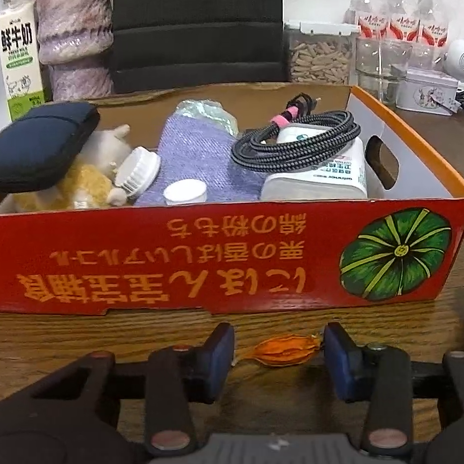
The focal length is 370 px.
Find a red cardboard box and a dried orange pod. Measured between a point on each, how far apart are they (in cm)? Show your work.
Red cardboard box: at (259, 256), depth ≈ 17.3 cm
Dried orange pod: at (281, 350), depth ≈ 16.8 cm
Difference across the image ≈ 4.5 cm
Depth difference = 17.3 - 16.8 = 0.5 cm
Total distance = √(difference across the image² + depth difference²) = √(4.5² + 0.5²) = 4.5 cm
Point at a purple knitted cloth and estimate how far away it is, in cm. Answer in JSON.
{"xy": [193, 146], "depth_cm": 28.8}
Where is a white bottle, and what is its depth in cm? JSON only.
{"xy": [403, 5], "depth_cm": 54.8}
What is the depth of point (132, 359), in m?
0.17
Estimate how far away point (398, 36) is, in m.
0.56
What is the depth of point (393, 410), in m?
0.07
